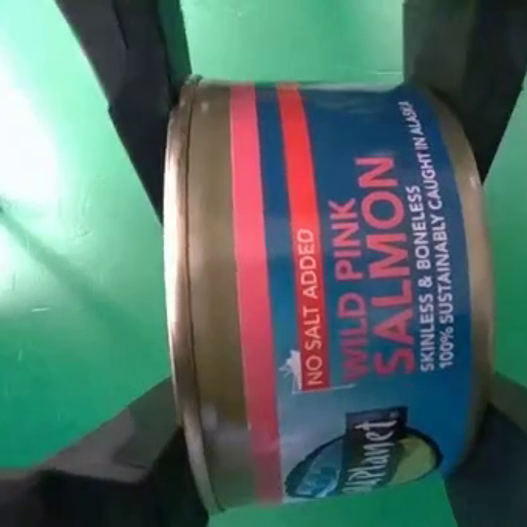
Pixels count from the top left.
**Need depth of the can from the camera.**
approx. 0.065 m

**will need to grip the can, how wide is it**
approx. 0.043 m

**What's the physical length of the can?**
approx. 0.066 m

